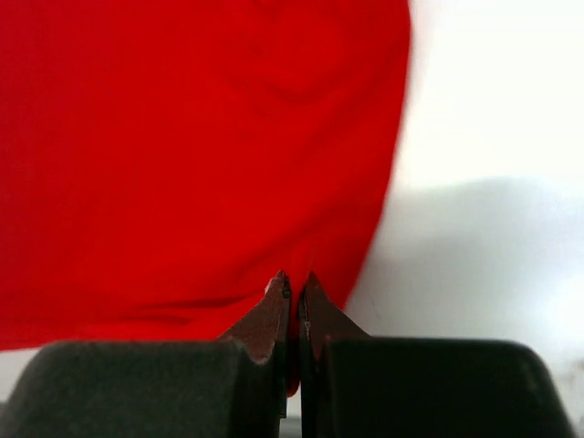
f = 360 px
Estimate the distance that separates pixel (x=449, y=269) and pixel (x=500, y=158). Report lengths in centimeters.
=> That's roughly 5.9 cm.
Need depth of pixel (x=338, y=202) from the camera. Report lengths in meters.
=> It's about 0.199 m away.
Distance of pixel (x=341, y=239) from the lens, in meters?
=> That's 0.204 m.
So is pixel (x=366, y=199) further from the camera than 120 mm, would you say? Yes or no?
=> yes
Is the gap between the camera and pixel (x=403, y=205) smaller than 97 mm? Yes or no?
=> no
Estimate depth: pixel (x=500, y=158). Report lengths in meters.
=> It's about 0.167 m away.
